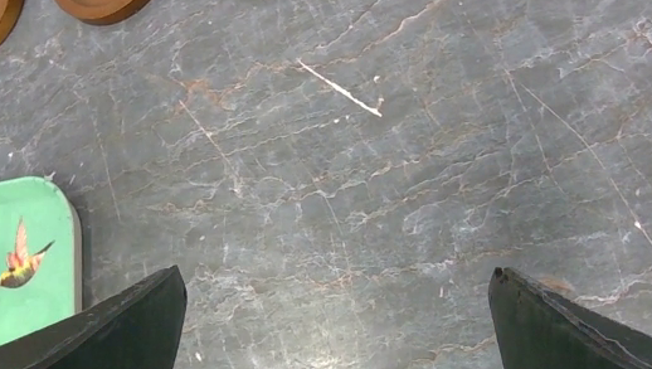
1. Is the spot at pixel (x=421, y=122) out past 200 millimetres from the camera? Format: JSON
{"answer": true}
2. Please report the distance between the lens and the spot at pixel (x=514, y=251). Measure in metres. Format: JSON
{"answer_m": 0.284}
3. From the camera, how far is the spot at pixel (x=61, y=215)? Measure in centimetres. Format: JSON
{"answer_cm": 39.3}
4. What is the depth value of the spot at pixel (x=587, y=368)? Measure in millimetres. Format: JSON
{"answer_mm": 88}
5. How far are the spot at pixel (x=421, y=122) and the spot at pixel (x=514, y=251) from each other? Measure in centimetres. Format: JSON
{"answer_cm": 8.9}
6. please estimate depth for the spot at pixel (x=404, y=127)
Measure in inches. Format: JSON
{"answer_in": 12.5}
